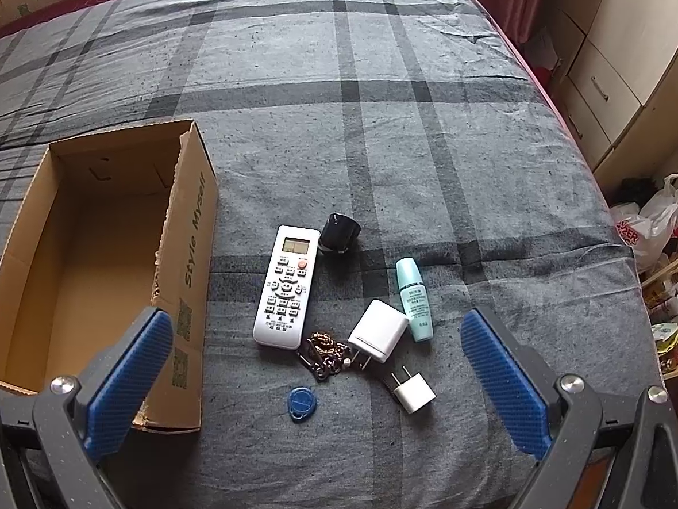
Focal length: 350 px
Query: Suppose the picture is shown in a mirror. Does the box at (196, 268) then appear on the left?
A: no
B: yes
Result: A: no
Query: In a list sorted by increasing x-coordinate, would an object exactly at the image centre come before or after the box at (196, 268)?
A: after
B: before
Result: A: after
